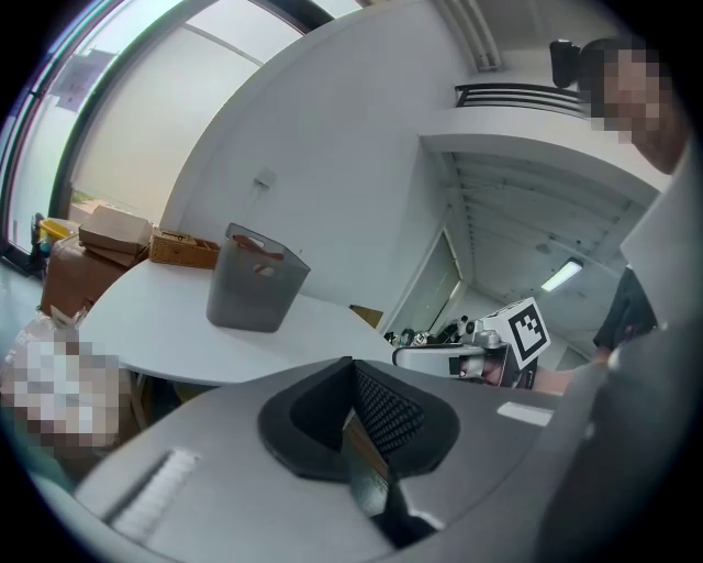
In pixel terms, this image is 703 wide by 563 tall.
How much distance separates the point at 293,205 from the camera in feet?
2.847

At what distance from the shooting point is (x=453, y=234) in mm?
2654

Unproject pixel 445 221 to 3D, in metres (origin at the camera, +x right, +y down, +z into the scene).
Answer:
(1.311, -0.822, 2.081)

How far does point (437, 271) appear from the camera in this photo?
324.6cm

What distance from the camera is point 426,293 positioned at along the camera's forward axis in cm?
334.9

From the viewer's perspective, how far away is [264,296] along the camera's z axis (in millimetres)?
419

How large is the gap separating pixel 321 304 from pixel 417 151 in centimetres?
159.5

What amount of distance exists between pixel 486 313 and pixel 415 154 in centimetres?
534.7

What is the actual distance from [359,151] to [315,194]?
1.447 feet

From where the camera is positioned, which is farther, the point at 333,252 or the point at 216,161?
the point at 333,252

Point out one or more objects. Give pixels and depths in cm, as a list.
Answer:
- container (254, 289): 39.4 cm

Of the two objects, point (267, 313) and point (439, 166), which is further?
point (439, 166)

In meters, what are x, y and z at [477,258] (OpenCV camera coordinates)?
(3.044, -0.514, 3.461)

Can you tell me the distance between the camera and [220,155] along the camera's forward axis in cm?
52.9

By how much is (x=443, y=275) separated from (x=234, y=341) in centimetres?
404.7

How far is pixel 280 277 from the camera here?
16.64 inches

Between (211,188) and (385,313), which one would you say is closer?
(211,188)

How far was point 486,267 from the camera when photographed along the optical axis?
3518 millimetres
